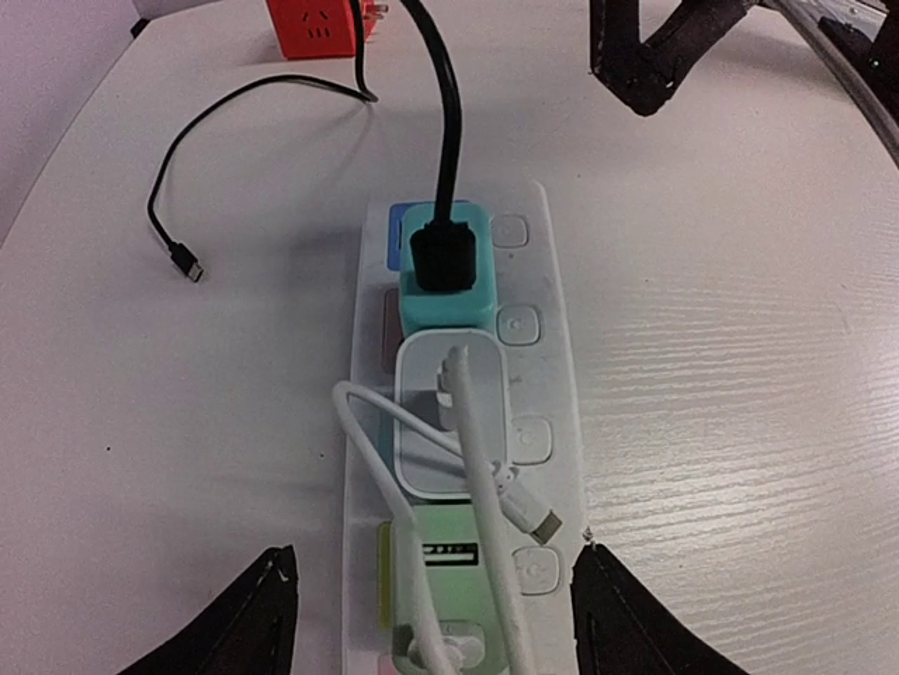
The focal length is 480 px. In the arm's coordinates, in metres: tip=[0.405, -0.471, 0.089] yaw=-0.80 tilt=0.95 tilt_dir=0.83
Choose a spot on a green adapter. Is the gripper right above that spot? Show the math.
Green adapter: at (447, 563)
Going straight down, the gripper lands at: (434, 576)
Gap right in the picture ≈ 0.003 m
Gap up in the picture ≈ 0.004 m
Picture right, in the arm's axes = (cos(yaw), sin(yaw)) = (cos(-0.80), sin(-0.80)) = (0.697, -0.717)
Picture up, in the arm's axes = (-sin(yaw), cos(yaw)) = (0.717, 0.697)
Move = gap right * picture right + gap up * picture up = 0.003 * (0.697, -0.717) + 0.004 * (0.717, 0.697) = (0.005, 0.001) m
New position = tip + move = (0.405, -0.471) + (0.005, 0.001) = (0.410, -0.470) m
Distance to move = sqrt(0.005^2 + 0.001^2) = 0.005 m
Lined up (within 0.02 m)? 0.005 < 0.02, so yes
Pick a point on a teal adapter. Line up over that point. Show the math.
Teal adapter: at (450, 311)
Going straight down, the gripper lands at: (434, 576)
Gap right in the picture ≈ 0.005 m
Gap up in the picture ≈ 0.064 m
Picture right, in the arm's axes = (cos(yaw), sin(yaw)) = (cos(-0.80), sin(-0.80)) = (0.697, -0.717)
Picture up, in the arm's axes = (-sin(yaw), cos(yaw)) = (0.717, 0.697)
Move = gap right * picture right + gap up * picture up = 0.005 * (0.697, -0.717) + 0.064 * (0.717, 0.697) = (0.049, 0.041) m
New position = tip + move = (0.405, -0.471) + (0.049, 0.041) = (0.454, -0.430) m
Distance to move = sqrt(0.049^2 + 0.041^2) = 0.064 m
Lined up before the move (within 0.02 m)? 0.064 >= 0.02, so no
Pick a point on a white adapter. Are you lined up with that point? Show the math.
White adapter: at (443, 418)
Going straight down, the gripper lands at: (434, 576)
Gap right in the picture ≈ 0.002 m
Gap up in the picture ≈ 0.037 m
Picture right, in the arm's axes = (cos(yaw), sin(yaw)) = (cos(-0.80), sin(-0.80)) = (0.697, -0.717)
Picture up, in the arm's axes = (-sin(yaw), cos(yaw)) = (0.717, 0.697)
Move = gap right * picture right + gap up * picture up = 0.002 * (0.697, -0.717) + 0.037 * (0.717, 0.697) = (0.028, 0.024) m
New position = tip + move = (0.405, -0.471) + (0.028, 0.024) = (0.433, -0.447) m
Distance to move = sqrt(0.028^2 + 0.024^2) = 0.037 m
Lined up (within 0.02 m)? 0.037 >= 0.02, so no
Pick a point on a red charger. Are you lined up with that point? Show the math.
Red charger: at (320, 20)
Going straight down, the gripper lands at: (434, 576)
Gap right in the picture ≈ -0.083 m
Gap up in the picture ≈ 0.323 m
Picture right, in the arm's axes = (cos(yaw), sin(yaw)) = (cos(-0.80), sin(-0.80)) = (0.697, -0.717)
Picture up, in the arm's axes = (-sin(yaw), cos(yaw)) = (0.717, 0.697)
Move = gap right * picture right + gap up * picture up = -0.083 * (0.697, -0.717) + 0.323 * (0.717, 0.697) = (0.174, 0.285) m
New position = tip + move = (0.405, -0.471) + (0.174, 0.285) = (0.579, -0.186) m
Distance to move = sqrt(0.174^2 + 0.285^2) = 0.334 m
Lined up (within 0.02 m)? 0.334 >= 0.02, so no
